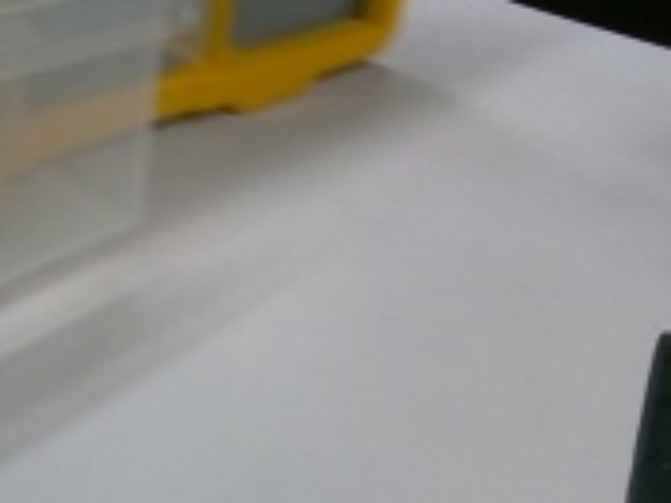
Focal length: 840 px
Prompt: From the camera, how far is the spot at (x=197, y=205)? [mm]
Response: 324 mm.

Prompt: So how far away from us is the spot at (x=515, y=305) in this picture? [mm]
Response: 312 mm.

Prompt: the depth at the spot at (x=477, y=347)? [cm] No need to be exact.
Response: 29 cm.

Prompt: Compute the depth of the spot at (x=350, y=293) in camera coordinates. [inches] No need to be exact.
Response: 12 in.

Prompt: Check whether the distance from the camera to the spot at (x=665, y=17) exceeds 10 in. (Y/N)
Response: Y.

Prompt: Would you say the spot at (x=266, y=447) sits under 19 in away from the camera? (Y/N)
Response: Y.

